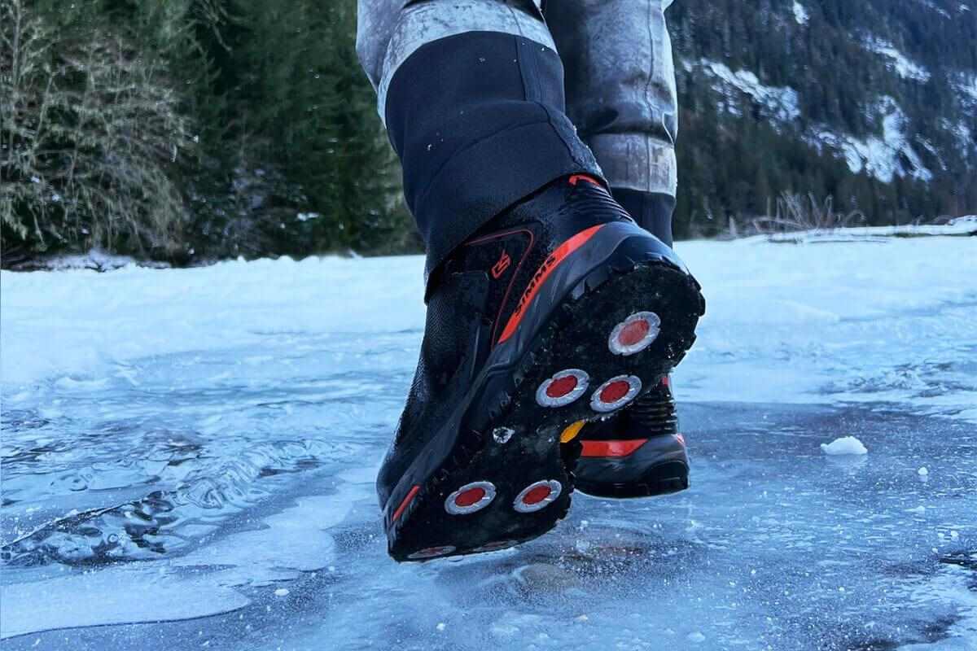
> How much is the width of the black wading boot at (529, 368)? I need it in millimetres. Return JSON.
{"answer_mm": 128}
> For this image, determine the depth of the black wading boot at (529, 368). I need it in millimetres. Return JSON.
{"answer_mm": 892}
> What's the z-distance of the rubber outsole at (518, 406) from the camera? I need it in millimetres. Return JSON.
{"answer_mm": 904}
